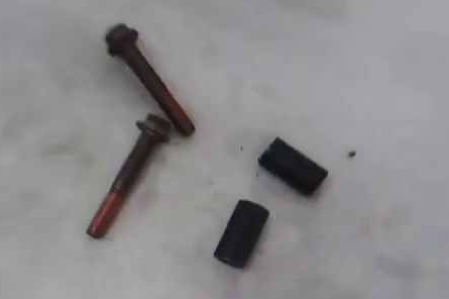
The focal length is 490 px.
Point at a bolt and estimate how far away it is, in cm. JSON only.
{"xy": [121, 38], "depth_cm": 27.7}
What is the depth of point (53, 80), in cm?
28.6
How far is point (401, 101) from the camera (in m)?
0.283
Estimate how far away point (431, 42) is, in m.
0.291
